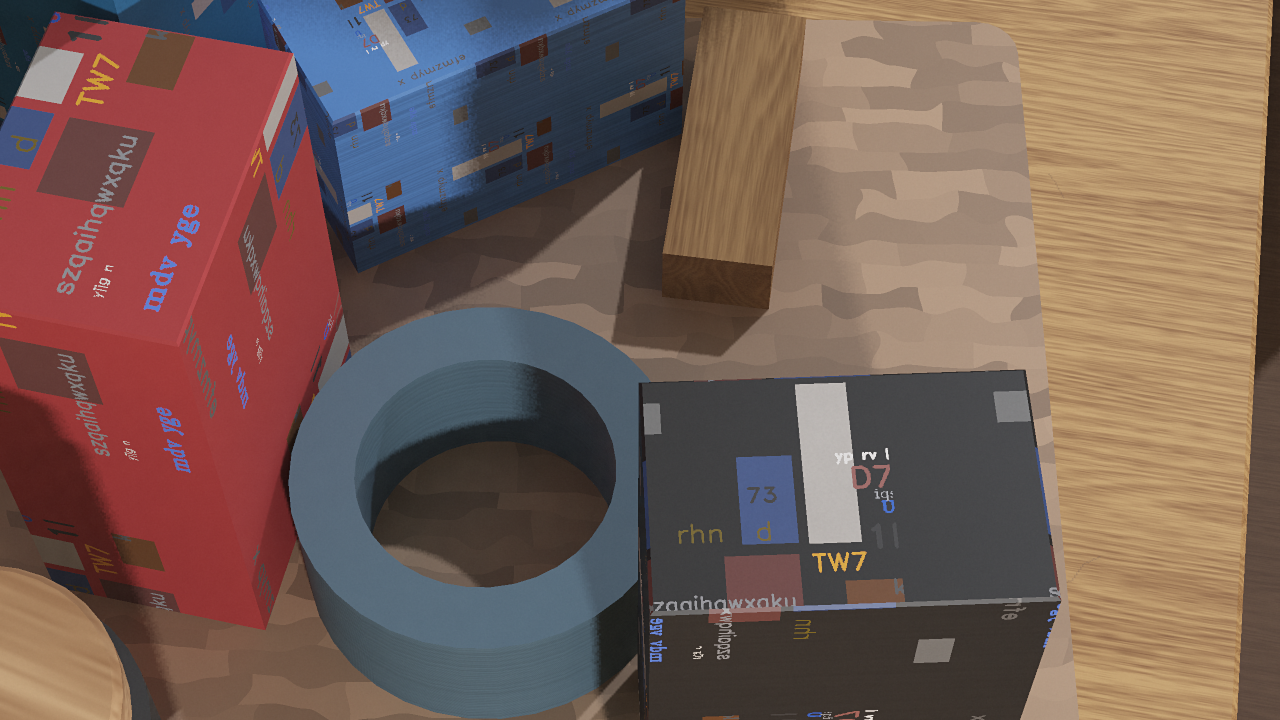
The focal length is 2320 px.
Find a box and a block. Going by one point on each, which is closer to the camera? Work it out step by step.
Box: at (841, 548), depth ≈ 53.1 cm
Block: at (734, 159), depth ≈ 76.2 cm
Comparison: 53.1 < 76.2
Answer: box
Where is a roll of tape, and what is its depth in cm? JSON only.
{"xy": [430, 415], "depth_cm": 70.9}
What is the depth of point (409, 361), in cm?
69.2
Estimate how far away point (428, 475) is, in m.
0.726
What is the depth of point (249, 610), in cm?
68.7
